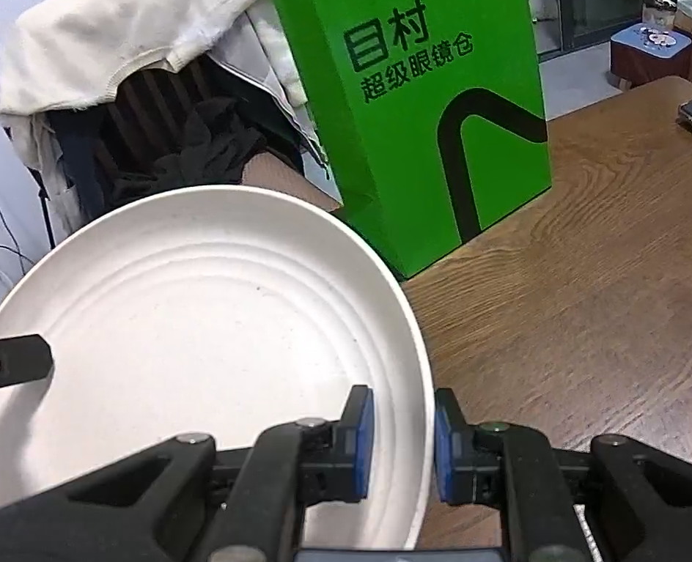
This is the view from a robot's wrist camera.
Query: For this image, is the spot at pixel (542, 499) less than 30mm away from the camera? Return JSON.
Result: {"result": false}
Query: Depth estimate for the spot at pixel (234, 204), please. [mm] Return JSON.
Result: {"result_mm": 194}
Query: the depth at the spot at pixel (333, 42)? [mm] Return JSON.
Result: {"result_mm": 322}
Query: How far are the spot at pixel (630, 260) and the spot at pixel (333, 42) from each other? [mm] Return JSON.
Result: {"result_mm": 289}
